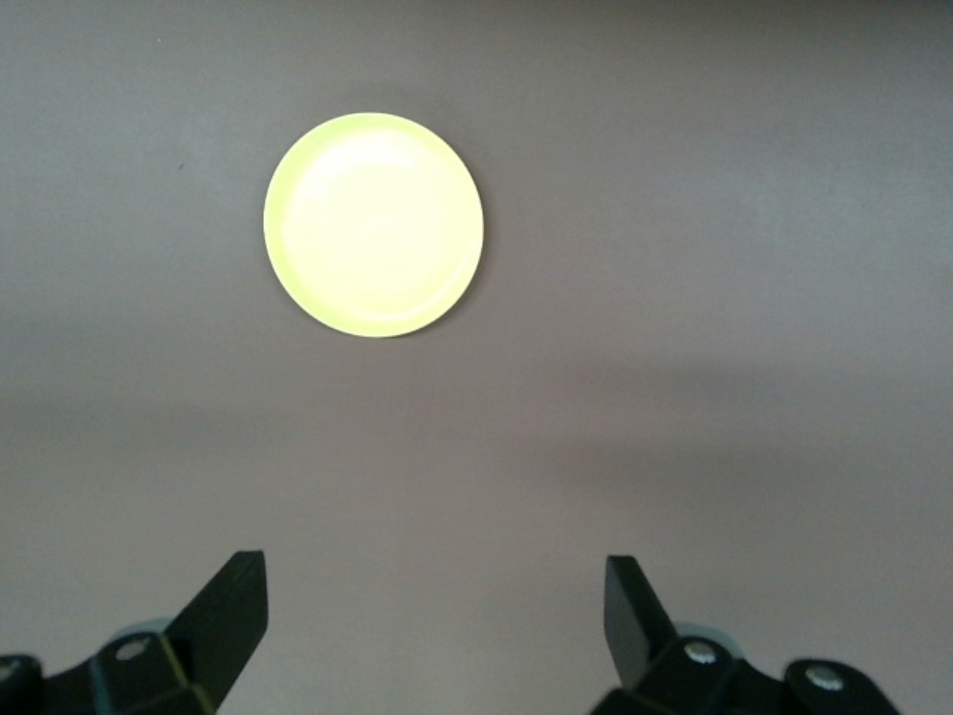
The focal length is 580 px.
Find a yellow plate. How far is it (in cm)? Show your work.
Pixel: (373, 204)
Edges: (373, 113), (373, 335)
Size in the image = 335 - 113 = 222 px
Actual size: about 18.6 cm
Distance = focal length * actual size / size in the image = 580 * 18.6 / 222 = 48.6 cm
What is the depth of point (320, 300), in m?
0.508
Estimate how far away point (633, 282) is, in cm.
51.4
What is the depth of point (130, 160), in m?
0.494
